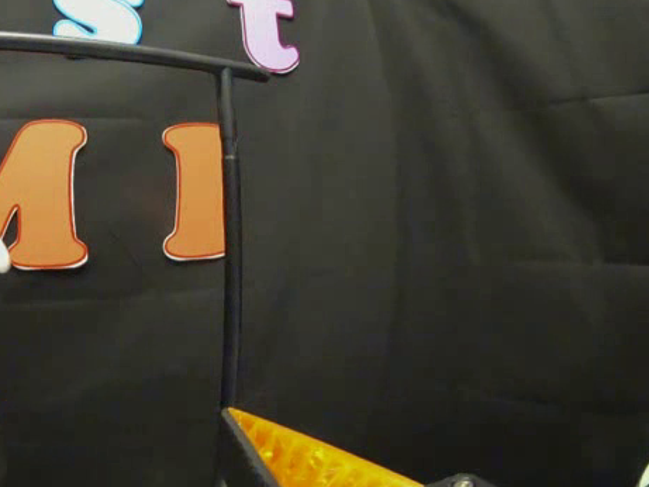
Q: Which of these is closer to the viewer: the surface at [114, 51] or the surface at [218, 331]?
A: The surface at [114, 51].
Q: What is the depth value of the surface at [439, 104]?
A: Approximately 121.5 cm.
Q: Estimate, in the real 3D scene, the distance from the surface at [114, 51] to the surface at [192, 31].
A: Approximately 64.3 cm.
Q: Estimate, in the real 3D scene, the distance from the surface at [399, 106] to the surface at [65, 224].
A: Approximately 98.4 cm.
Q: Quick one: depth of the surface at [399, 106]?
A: Approximately 126.8 cm.
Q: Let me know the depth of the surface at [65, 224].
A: Approximately 72.5 cm.
